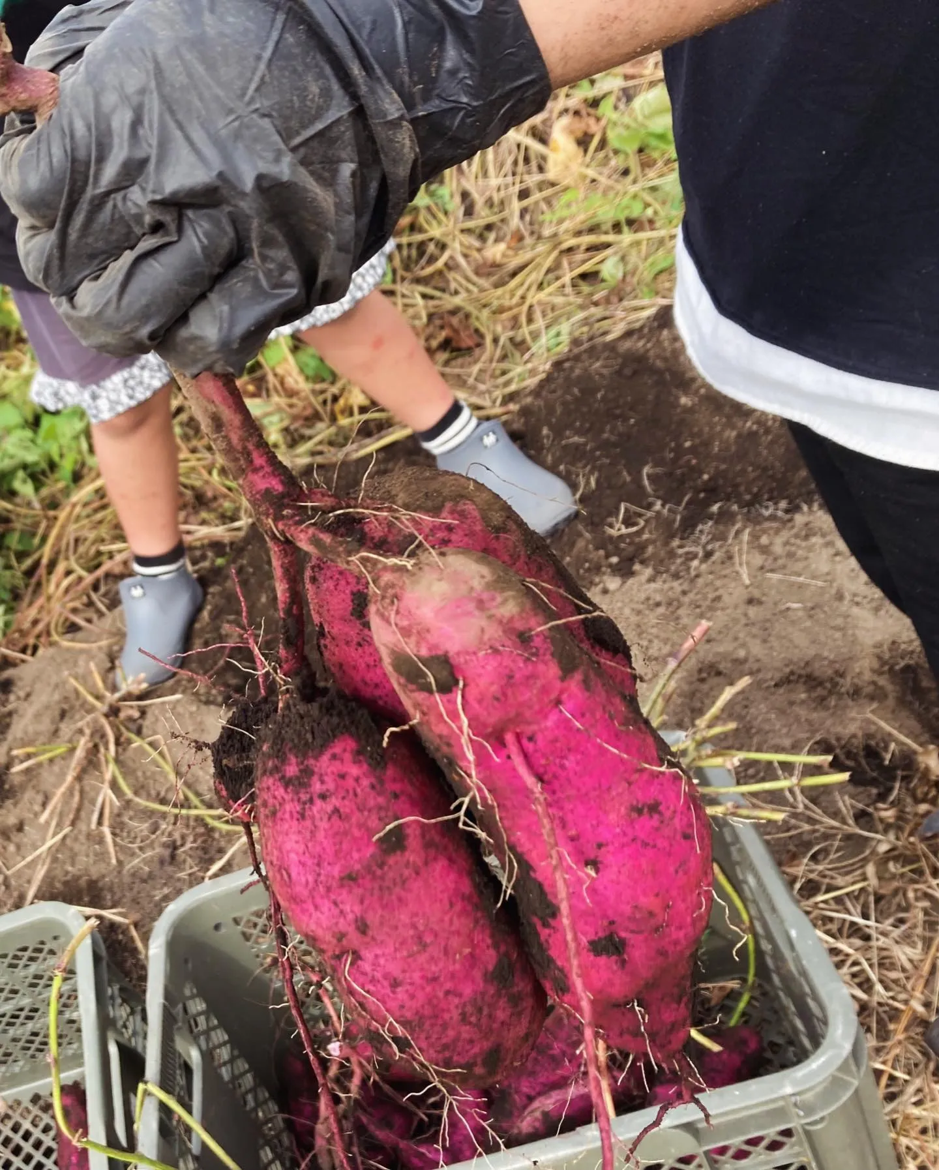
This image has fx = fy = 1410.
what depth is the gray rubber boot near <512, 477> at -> 1.49 m
